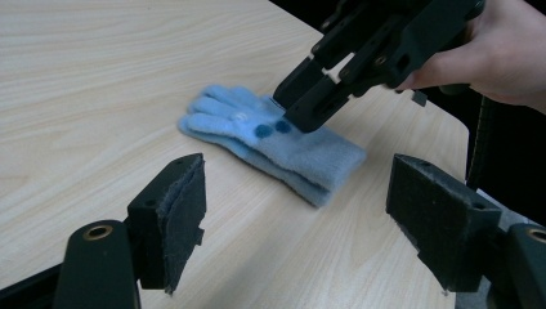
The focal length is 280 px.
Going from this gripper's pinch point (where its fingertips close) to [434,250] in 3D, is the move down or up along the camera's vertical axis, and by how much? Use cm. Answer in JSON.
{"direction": "down", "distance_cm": 2.0}

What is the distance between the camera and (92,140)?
174mm

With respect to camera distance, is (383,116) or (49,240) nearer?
(49,240)

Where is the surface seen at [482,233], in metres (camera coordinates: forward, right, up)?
(0.068, 0.051, -0.019)

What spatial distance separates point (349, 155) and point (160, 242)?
16.7 centimetres

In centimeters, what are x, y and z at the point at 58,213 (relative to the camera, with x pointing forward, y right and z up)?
(13.9, -10.7, -2.9)

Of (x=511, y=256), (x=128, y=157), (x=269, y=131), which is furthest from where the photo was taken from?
(x=269, y=131)

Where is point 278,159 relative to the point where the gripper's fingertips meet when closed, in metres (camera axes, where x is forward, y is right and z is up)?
(0.081, -0.006, 0.004)

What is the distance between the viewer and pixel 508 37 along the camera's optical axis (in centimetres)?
16.8

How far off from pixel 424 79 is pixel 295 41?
272 millimetres

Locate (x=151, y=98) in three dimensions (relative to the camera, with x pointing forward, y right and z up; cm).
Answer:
(21.9, -9.6, 4.4)

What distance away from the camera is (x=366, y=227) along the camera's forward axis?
20.5cm

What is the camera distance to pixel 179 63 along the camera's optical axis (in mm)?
267

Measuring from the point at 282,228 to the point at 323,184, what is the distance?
1.62 inches

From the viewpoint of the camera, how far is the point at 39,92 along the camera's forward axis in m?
0.186

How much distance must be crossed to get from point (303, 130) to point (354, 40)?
0.078 m

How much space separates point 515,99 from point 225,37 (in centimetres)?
28.8

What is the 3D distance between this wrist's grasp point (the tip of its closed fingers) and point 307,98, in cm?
7.8

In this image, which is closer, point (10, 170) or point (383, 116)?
point (10, 170)

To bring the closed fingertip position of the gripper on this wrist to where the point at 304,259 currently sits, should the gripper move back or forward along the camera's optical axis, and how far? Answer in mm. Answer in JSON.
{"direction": "forward", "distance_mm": 55}

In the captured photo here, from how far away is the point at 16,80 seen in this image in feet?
0.609

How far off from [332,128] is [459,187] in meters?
0.211

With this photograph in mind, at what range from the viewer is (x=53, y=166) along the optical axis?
15.4 cm

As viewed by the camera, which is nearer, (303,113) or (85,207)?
(85,207)

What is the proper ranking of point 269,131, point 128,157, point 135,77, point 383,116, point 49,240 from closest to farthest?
point 49,240 → point 128,157 → point 269,131 → point 135,77 → point 383,116

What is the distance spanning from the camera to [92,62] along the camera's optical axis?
0.224 metres

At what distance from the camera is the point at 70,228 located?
0.136 metres
